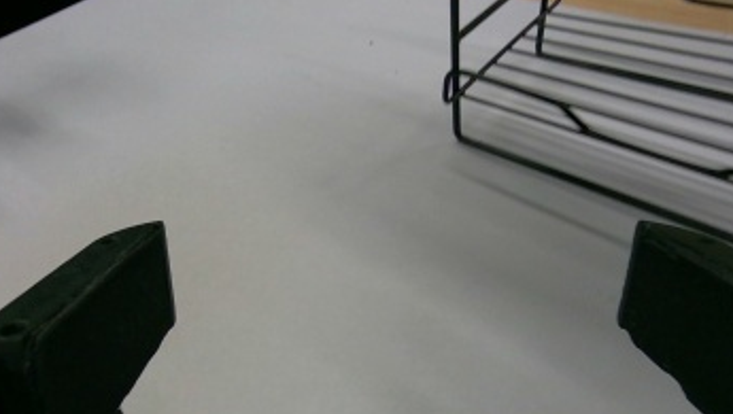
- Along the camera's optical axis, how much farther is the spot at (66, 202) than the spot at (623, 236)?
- From the camera, the spot at (66, 202) is more distant than the spot at (623, 236) by 0.069 m.
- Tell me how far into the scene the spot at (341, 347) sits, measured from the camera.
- The scene depth at the spot at (341, 347) is 0.198 m.
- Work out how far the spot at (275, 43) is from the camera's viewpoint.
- The image puts the spot at (275, 43) at a depth of 0.394 m.
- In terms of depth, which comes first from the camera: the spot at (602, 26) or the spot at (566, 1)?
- In the comparison between the spot at (602, 26) and the spot at (566, 1), the closer to the camera is the spot at (602, 26).
